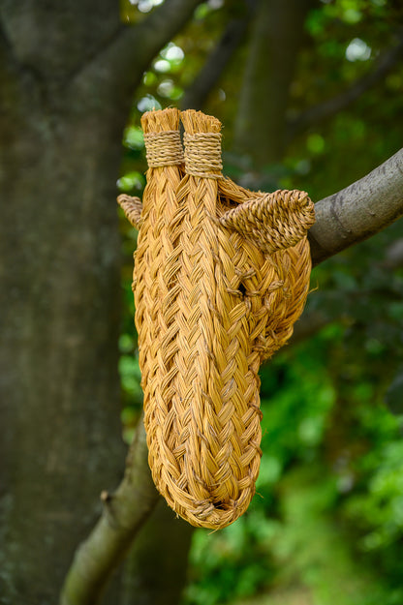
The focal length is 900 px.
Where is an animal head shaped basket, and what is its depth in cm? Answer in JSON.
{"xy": [208, 312], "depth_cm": 89.5}
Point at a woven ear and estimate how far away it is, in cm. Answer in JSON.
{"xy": [272, 220], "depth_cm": 89.2}
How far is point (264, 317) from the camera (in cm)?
94.8
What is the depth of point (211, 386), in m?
0.880
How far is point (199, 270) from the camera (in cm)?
90.9
